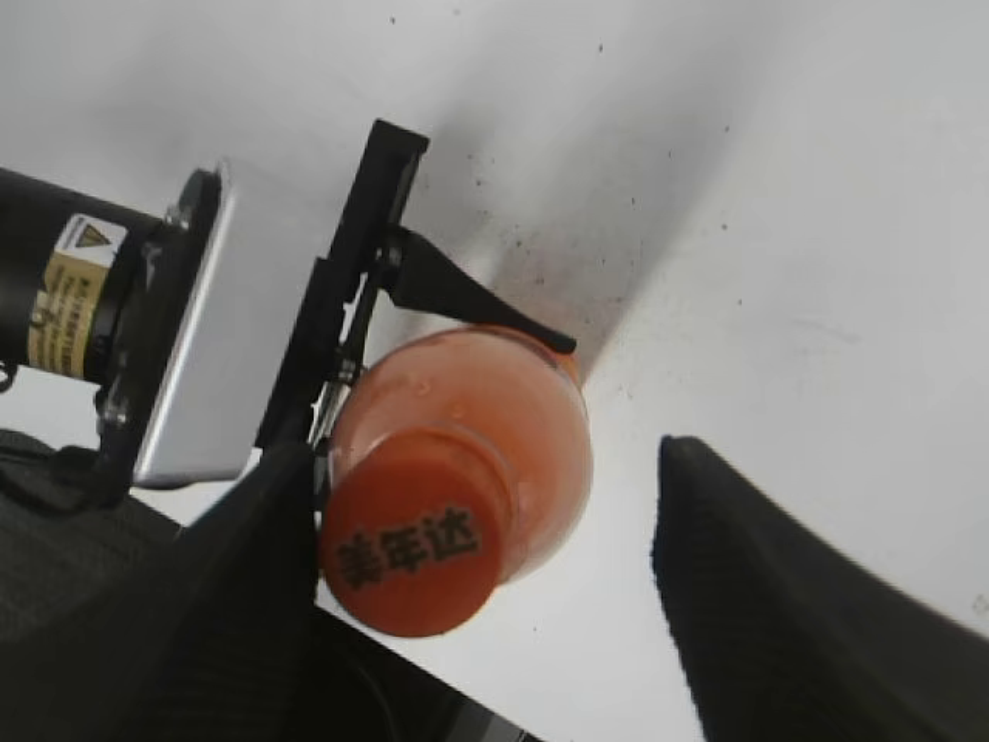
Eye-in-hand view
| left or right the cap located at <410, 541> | left |
